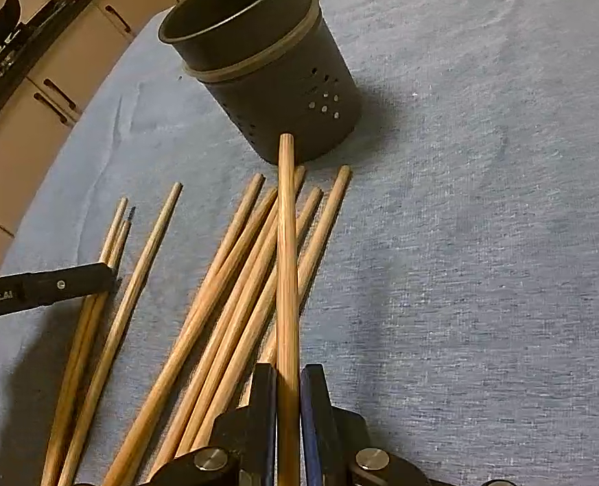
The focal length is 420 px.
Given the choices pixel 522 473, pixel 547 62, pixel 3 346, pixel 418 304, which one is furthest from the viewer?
pixel 3 346

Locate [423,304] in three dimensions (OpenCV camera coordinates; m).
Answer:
(0.051, 0.025, 0.166)

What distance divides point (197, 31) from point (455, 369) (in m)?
0.210

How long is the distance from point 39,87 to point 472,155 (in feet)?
3.810

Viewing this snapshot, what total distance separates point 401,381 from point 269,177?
142mm

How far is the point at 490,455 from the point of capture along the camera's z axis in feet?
0.403

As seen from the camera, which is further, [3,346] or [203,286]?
[3,346]

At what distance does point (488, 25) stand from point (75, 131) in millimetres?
453

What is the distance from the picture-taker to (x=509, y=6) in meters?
0.239

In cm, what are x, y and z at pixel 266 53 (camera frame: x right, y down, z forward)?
(-1.4, -8.6, 17.7)

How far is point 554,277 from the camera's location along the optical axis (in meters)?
0.145

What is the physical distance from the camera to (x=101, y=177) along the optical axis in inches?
13.74

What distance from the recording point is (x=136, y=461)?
178 mm

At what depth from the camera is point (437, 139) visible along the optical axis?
0.678 feet

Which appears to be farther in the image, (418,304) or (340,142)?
(340,142)

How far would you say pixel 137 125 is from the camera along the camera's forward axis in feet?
1.209

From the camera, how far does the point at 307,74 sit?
0.196 meters
